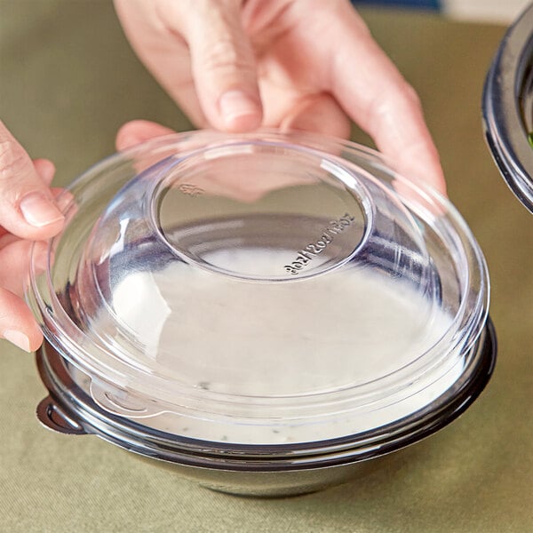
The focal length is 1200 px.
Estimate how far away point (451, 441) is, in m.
0.43
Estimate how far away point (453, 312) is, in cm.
39.6
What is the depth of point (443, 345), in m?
0.38
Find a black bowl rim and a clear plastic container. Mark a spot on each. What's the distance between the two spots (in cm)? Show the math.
Black bowl rim: pixel (253, 456), depth ≈ 36.2 cm
Clear plastic container: pixel (258, 306), depth ≈ 37.7 cm
Gap in the image plane ≈ 4.5 cm
Depth gap = 37.7 − 36.2 = 1.5 cm
Distance = √(gap in the image plane² + depth gap²) = √(4.5² + 1.5²) = 4.7 cm
